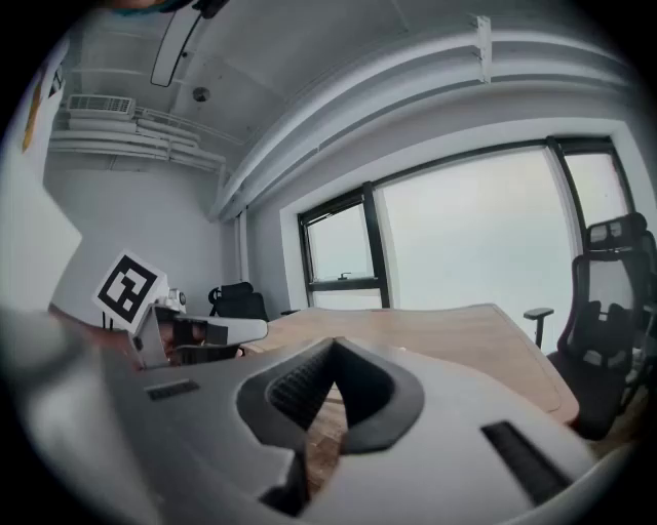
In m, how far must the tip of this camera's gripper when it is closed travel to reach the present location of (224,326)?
0.107

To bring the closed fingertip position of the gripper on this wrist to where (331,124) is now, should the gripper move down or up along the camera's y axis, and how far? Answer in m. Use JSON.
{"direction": "up", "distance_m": 0.951}

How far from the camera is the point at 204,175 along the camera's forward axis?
73.53 inches

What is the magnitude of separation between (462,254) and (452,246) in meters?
0.099

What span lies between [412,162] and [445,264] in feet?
2.737

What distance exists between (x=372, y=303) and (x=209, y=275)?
213.8 cm

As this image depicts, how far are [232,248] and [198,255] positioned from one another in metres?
0.521

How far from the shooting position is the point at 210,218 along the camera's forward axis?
1876 millimetres

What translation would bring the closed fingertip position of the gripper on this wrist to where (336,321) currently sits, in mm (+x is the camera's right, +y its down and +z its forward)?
(34, 323, 800)

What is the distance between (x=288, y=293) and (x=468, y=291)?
1.603 metres

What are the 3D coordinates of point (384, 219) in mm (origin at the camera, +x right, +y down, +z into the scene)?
(466, -355, 1309)

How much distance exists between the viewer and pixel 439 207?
103.7cm

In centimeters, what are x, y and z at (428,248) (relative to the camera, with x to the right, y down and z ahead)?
(76.4, -9.0, 110.7)

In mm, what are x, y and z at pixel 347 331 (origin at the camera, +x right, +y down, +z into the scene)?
(78, 356, 725)

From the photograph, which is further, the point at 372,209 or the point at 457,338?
the point at 372,209

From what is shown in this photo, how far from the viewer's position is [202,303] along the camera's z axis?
1693mm

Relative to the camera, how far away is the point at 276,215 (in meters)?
1.680

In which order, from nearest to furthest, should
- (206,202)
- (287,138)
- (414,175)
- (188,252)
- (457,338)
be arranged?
(457,338), (287,138), (414,175), (188,252), (206,202)

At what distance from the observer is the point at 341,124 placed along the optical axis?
2.768 ft

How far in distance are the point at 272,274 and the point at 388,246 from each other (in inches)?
50.69

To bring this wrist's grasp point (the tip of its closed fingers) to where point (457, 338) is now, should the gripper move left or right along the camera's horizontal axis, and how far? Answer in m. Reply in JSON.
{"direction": "right", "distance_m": 0.462}

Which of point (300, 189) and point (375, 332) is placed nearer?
point (375, 332)

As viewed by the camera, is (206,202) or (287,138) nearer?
(287,138)

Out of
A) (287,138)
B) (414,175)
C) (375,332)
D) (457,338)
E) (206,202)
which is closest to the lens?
(457,338)

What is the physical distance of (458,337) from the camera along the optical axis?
43.8cm

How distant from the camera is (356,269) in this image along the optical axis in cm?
150.0

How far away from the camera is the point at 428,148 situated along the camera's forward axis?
2.739 feet
